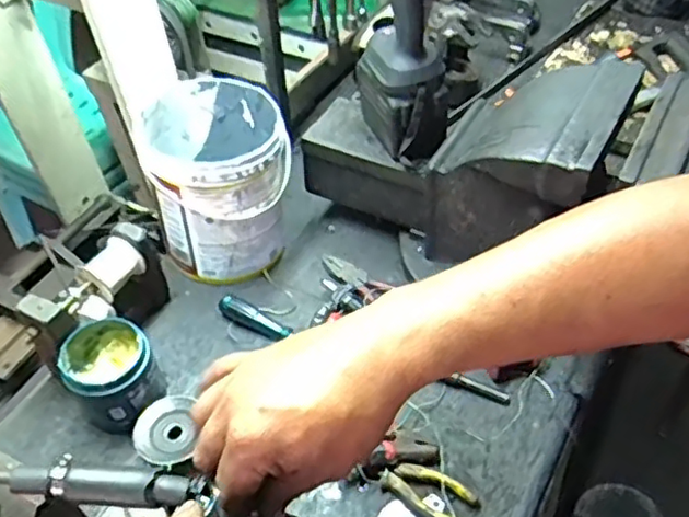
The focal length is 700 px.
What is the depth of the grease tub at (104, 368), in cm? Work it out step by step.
Edge pixels: (77, 327), (141, 412)
Real size ≈ 11.9 cm
Size in pixels = √((141 − 77)² + (412 − 327)²) = 106 px
Depth = focal length × real size ÷ size in pixels = 700 × 11.9 ÷ 106 = 78.6 cm
